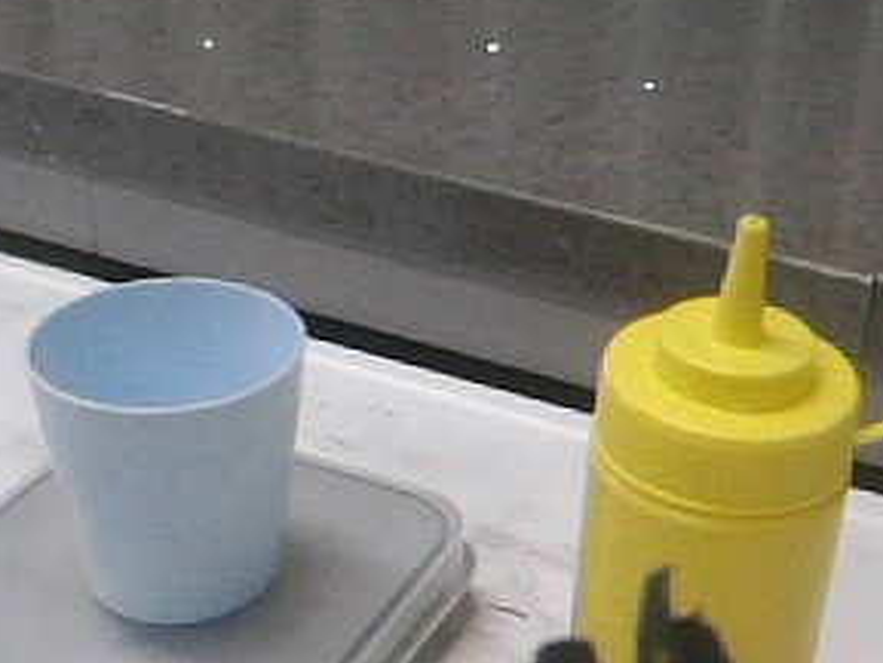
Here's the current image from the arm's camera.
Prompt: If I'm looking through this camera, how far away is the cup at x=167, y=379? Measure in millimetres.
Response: 451mm

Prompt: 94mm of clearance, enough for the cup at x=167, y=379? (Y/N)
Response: Y

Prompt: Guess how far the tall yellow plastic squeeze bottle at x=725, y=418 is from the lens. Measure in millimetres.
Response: 345mm

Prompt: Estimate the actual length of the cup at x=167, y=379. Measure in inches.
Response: 3.9in

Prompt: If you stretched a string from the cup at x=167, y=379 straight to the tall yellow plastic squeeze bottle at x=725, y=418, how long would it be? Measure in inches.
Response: 7.5in

